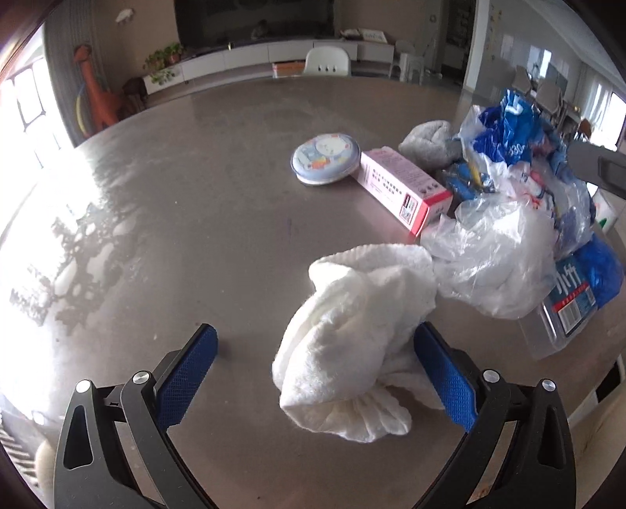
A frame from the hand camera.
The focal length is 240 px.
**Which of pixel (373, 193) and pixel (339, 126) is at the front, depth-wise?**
pixel (373, 193)

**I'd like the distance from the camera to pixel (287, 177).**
16.8 cm

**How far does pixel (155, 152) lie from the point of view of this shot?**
22.2 cm

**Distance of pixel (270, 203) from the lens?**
15.0 cm

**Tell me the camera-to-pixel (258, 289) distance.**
11.3 cm

